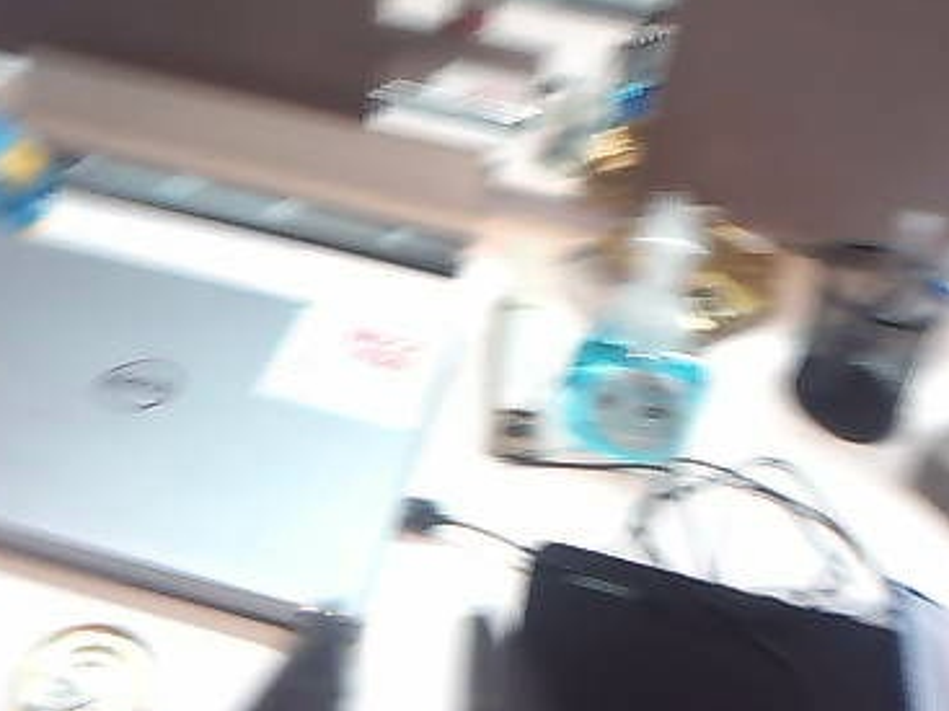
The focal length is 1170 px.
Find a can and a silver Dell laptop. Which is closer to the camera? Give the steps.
Can: at (86, 676), depth ≈ 49.9 cm
Silver Dell laptop: at (179, 435), depth ≈ 63.9 cm
Comparison: 49.9 < 63.9
Closer to the camera: can
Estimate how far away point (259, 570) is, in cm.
57.1
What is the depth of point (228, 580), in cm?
56.3
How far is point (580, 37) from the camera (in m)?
1.24
